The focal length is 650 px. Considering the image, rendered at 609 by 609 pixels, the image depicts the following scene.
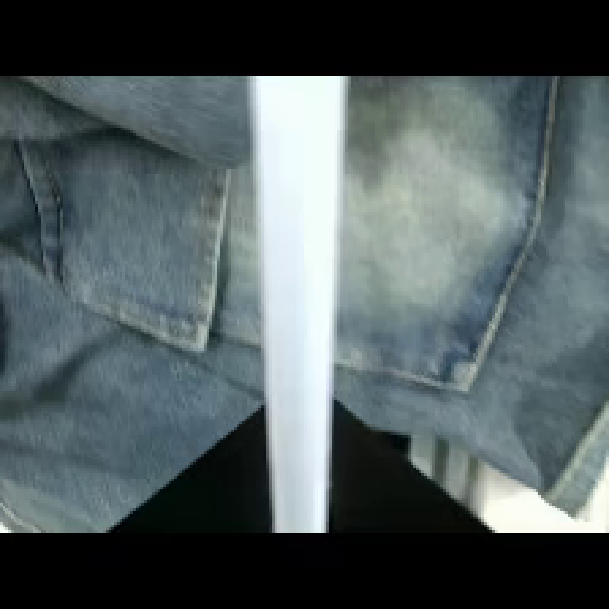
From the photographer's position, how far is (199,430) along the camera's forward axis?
0.299m

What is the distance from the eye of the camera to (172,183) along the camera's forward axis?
259 mm

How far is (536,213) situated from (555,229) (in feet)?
0.039

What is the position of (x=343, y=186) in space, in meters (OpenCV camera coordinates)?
(0.025, -0.055, 0.279)

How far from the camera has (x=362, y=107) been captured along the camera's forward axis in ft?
0.924

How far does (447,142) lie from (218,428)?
164 millimetres

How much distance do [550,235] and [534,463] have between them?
0.108 m

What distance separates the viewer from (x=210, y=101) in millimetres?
210

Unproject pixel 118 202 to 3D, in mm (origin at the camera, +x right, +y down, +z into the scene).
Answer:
(-66, -45, 260)

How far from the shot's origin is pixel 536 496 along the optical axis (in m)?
0.343

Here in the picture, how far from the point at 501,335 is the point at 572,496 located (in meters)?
0.082

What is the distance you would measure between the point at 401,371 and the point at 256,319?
75 millimetres

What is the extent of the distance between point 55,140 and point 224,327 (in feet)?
0.335

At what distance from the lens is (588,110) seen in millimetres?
287

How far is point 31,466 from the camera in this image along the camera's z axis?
27.5cm

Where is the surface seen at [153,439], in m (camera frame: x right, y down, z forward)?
(-0.059, 0.056, 0.294)

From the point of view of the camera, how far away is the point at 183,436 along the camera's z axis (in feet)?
0.976

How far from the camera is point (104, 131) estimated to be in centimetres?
25.1
